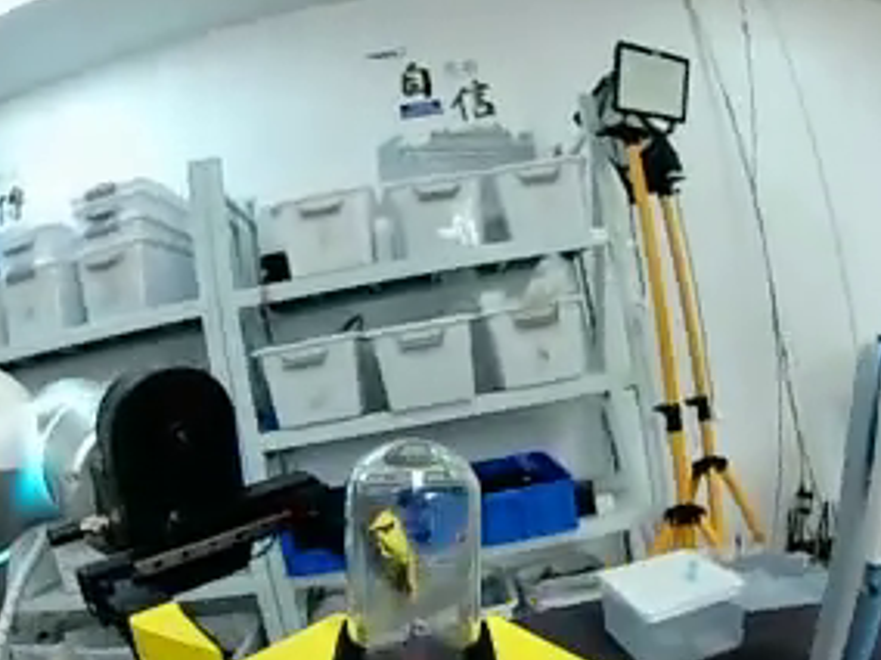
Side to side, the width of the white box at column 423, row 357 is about 0.26 m.
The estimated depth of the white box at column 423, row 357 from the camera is 1.76 m.
